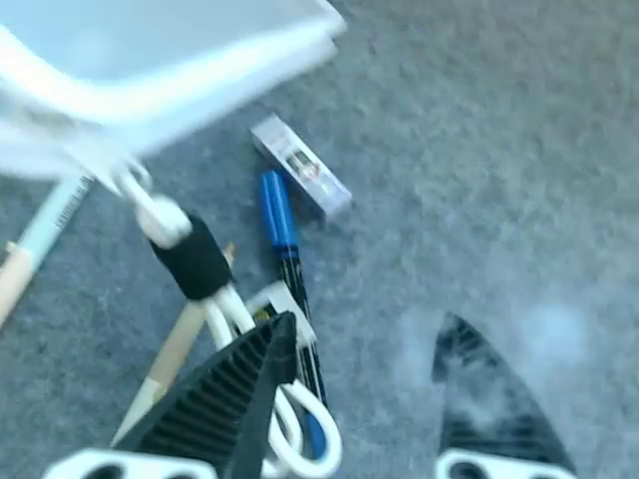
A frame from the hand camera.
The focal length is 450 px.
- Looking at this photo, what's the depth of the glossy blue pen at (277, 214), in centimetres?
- 21.2 centimetres.
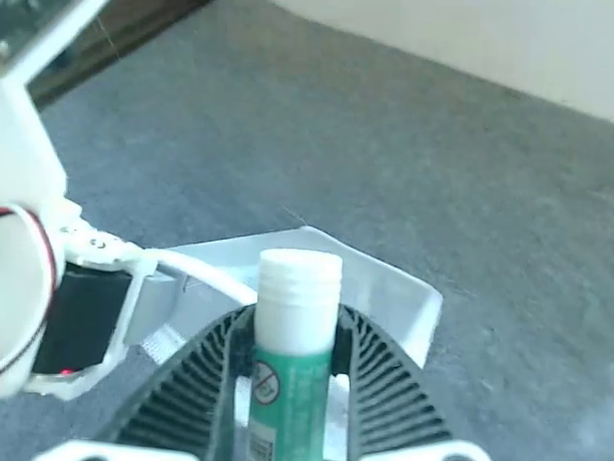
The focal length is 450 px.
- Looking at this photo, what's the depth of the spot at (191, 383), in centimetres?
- 9.8 centimetres.
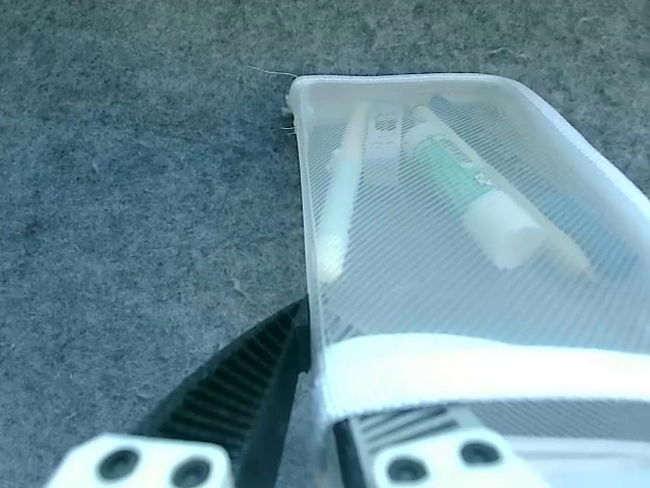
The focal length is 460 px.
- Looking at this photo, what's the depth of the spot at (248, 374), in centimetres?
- 10.3 centimetres.
